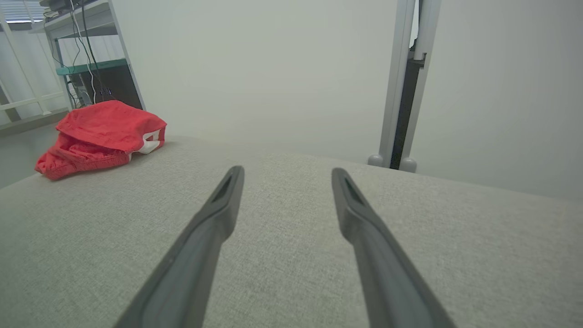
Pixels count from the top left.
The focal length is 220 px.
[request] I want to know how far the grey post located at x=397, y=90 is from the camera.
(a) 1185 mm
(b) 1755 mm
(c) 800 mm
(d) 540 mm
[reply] d
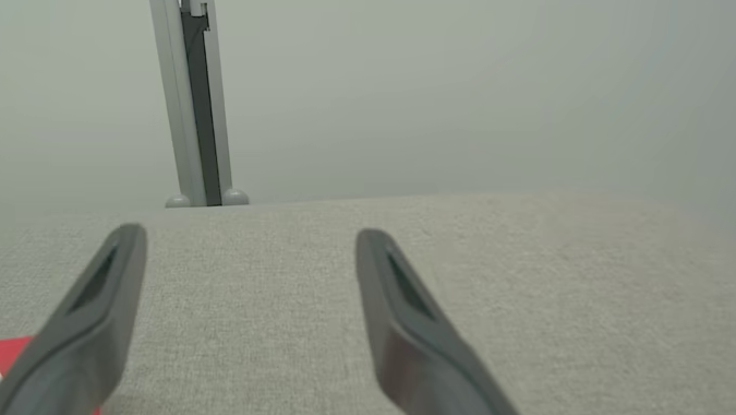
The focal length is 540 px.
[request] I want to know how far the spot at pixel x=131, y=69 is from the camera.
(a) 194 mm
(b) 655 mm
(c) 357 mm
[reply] b
